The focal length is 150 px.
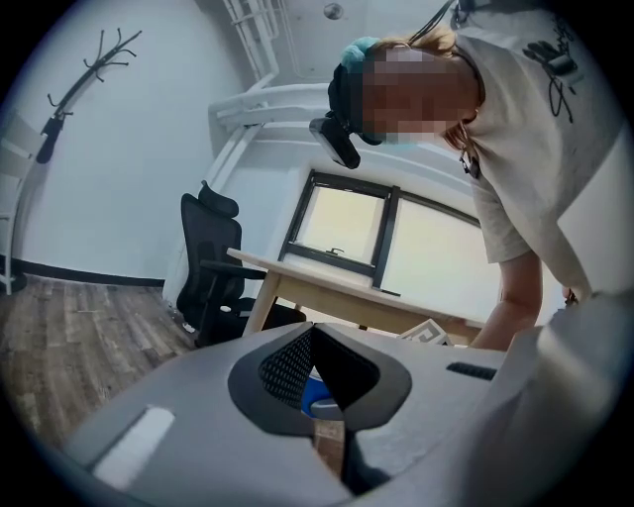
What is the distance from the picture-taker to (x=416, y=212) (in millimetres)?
1370

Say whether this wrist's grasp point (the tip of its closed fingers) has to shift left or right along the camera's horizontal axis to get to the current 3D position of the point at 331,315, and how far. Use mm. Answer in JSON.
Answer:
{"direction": "right", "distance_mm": 34}

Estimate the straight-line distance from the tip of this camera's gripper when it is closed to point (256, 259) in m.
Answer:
0.25

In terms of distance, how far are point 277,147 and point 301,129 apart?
1.029 ft

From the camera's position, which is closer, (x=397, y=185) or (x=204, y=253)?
(x=204, y=253)

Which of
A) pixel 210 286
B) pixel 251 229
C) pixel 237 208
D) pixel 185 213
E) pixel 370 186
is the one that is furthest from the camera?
pixel 370 186

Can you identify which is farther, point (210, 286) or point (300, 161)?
point (300, 161)

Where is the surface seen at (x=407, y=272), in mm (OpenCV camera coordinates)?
(885, 233, 1280)

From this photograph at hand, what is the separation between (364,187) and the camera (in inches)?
56.70

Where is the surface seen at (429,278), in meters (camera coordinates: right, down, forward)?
(1.115, 0.296, 1.230)

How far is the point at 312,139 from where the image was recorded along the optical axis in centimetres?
132.3

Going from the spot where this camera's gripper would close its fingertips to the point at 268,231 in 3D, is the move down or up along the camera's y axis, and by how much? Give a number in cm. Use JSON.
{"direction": "up", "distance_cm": 19.5}

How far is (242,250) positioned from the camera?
3.948ft

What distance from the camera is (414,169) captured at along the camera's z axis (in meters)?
1.11

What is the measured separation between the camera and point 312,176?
1.54 m

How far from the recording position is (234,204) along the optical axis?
976mm

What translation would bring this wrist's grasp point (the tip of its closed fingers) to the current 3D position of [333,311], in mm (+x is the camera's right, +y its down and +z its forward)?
(39, 105, 247)

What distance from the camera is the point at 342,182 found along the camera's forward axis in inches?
58.55

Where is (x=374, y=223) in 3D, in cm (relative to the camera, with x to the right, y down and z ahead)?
(60.0, -25.0, 141.5)

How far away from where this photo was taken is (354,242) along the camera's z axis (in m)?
1.42

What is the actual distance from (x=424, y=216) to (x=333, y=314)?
5.149ft

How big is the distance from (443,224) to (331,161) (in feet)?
4.42

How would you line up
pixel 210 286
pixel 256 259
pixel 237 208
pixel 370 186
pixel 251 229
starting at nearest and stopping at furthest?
pixel 256 259, pixel 210 286, pixel 237 208, pixel 251 229, pixel 370 186

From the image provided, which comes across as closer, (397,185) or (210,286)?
(210,286)

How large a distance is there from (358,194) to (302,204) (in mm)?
591

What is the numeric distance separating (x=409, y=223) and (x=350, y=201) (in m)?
0.65

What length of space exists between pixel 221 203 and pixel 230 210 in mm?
80
